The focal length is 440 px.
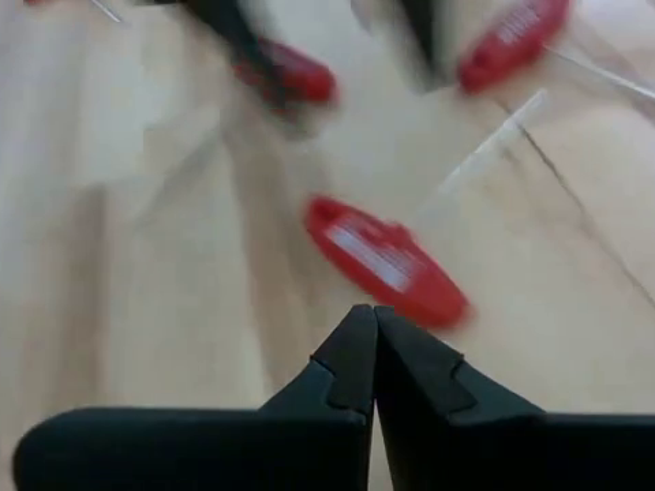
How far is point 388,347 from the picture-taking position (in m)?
0.083

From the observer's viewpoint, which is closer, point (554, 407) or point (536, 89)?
point (554, 407)

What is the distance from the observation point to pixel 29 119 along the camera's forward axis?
28.0 cm

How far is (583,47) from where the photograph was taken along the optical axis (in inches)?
8.23

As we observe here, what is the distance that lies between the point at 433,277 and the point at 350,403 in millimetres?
98

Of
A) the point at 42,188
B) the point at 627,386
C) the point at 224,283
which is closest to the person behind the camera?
the point at 627,386

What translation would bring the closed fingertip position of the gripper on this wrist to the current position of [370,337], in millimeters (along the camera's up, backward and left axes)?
(3, 25, 3)

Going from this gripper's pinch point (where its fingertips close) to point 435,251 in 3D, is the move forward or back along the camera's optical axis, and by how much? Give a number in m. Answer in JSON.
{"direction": "forward", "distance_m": 0.063}

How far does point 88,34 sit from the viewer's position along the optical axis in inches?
12.56

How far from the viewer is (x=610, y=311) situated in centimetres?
14.6

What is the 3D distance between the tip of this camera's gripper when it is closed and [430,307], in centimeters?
4.5

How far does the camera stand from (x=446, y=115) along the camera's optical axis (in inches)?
8.13

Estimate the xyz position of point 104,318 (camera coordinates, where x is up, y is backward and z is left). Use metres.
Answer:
(-0.032, -0.191, 0.096)

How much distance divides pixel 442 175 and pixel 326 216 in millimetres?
55

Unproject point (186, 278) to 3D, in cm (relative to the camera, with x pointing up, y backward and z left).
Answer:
(-1.4, -19.1, 6.1)

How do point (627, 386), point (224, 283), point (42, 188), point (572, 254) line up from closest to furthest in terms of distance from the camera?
point (627, 386) < point (572, 254) < point (224, 283) < point (42, 188)

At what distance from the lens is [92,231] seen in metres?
0.218

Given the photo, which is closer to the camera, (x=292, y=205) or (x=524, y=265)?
(x=524, y=265)

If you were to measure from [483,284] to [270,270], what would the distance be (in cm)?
8.4

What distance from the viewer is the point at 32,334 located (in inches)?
7.65

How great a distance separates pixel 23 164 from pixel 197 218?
13.2 cm

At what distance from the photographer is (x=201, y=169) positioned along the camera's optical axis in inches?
8.80

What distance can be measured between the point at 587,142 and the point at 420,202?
0.242 feet

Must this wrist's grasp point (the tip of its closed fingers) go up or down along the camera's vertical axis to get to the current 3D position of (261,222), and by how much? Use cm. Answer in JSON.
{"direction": "up", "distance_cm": 3.0}

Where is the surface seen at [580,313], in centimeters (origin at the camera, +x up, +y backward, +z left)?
(-2.3, -14.8, -8.6)

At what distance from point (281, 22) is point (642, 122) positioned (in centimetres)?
20.4

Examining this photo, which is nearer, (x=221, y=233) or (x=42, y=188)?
(x=221, y=233)
